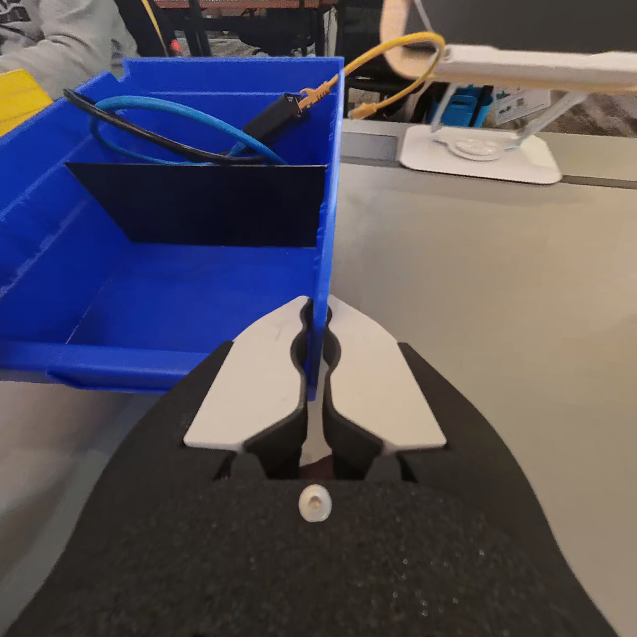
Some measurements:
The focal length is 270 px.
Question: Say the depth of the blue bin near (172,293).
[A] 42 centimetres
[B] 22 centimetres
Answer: [B] 22 centimetres

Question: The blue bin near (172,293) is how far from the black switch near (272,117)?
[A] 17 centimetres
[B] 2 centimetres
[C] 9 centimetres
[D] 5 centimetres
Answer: [A] 17 centimetres

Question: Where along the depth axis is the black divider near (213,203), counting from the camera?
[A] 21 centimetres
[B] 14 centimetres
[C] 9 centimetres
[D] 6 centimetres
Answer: [A] 21 centimetres

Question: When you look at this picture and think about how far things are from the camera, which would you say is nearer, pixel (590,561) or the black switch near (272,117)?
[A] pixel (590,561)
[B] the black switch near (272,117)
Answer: [A] pixel (590,561)

